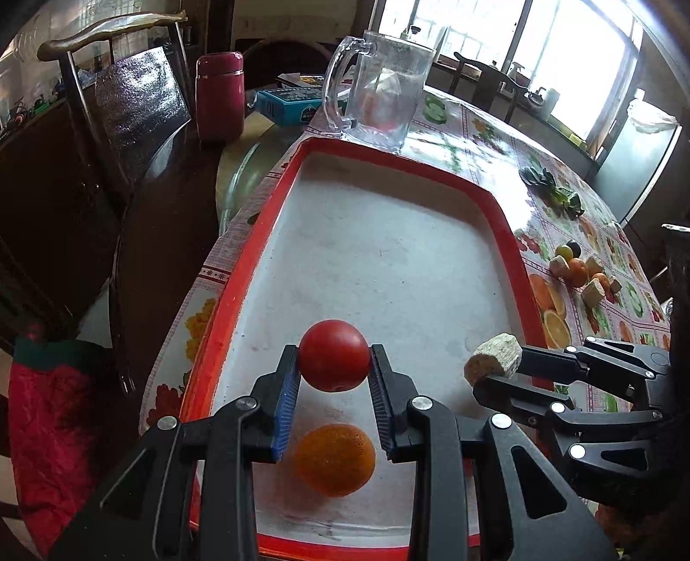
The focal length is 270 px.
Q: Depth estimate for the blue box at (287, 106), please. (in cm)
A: 28.3
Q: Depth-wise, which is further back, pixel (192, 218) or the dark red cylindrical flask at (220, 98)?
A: dark red cylindrical flask at (220, 98)
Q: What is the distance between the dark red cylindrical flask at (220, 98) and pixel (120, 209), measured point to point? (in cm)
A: 34.1
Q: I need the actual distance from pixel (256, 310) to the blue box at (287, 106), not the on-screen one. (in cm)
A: 27.3
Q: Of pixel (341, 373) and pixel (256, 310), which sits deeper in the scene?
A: pixel (256, 310)
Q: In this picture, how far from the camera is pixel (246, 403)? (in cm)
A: 7.5
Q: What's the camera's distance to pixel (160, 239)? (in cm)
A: 20.3
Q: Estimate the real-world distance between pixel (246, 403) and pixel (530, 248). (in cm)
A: 32.9
